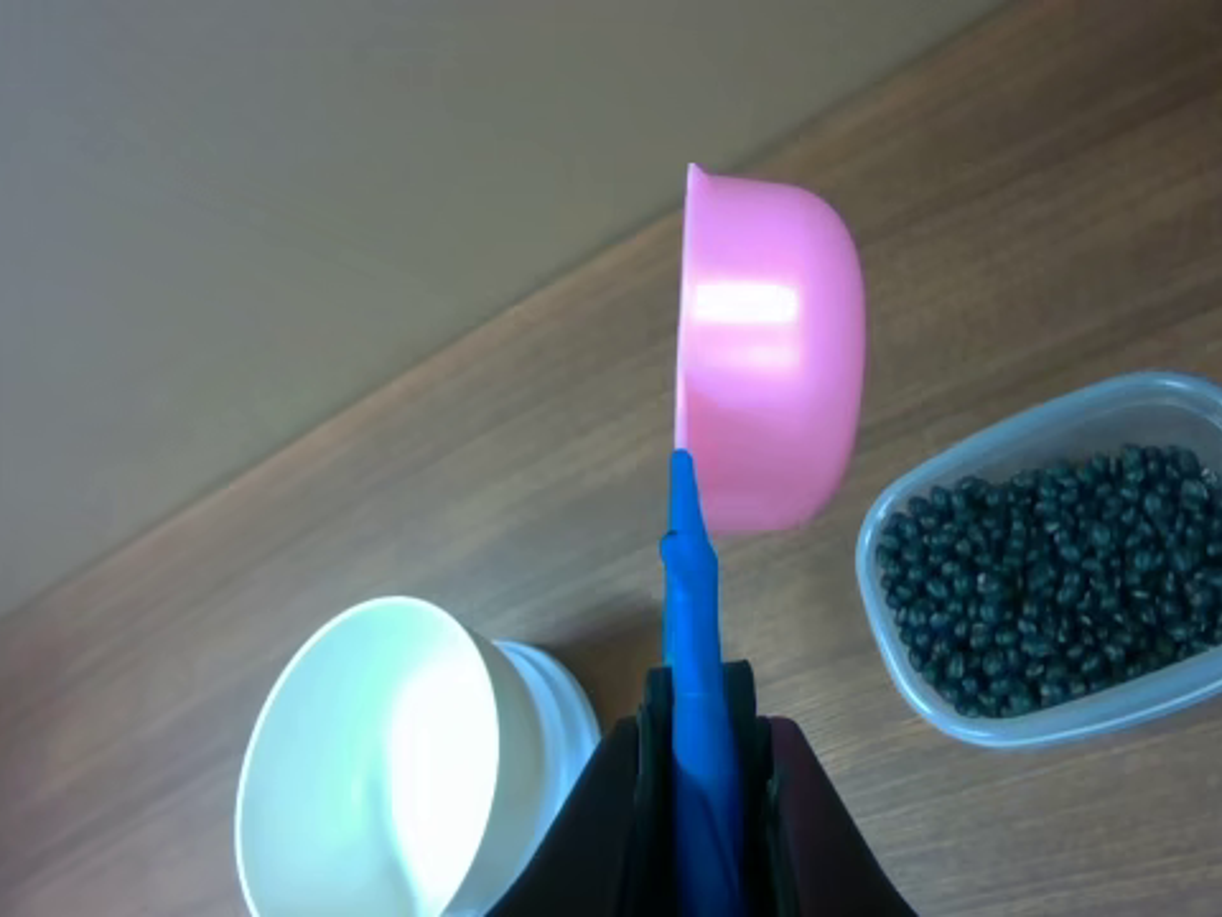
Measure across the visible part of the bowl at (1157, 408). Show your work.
Physical size ≈ 12.3 cm
Opposite edges: (1034, 408), (1157, 717)
Size in pixels = √((1157 − 1034)² + (717 − 408)²) = 333 px
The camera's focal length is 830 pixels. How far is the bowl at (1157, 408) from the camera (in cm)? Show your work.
Distance from the camera = focal length × physical size / size in pixels = 830 × 12.3 / 333 = 30.7 cm
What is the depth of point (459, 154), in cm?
50.4
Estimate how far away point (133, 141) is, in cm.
44.6
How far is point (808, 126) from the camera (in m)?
0.548
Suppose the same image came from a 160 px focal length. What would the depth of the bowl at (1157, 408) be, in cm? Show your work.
Distance from the camera = focal length × physical size / size in pixels = 160 × 12.3 / 333 = 5.9 cm
